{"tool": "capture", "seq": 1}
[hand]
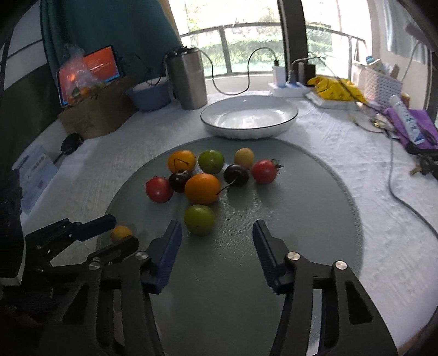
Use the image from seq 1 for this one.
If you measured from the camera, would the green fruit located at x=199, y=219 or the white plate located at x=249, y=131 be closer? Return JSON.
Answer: {"answer": "green fruit"}
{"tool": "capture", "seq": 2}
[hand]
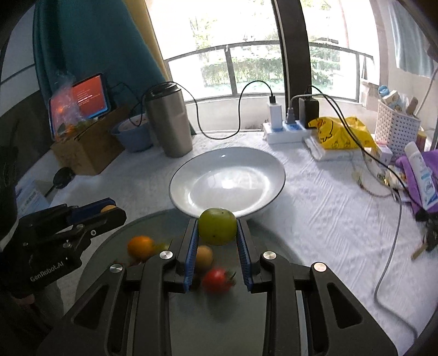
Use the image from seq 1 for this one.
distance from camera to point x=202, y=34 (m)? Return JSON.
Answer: {"answer_m": 1.36}
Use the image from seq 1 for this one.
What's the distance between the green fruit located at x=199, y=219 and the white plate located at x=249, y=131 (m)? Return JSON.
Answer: {"answer_m": 0.14}
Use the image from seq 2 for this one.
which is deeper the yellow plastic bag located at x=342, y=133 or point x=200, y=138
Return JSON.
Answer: {"answer": "point x=200, y=138"}
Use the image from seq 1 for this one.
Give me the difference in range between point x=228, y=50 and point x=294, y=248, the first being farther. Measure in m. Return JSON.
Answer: {"answer_m": 1.35}
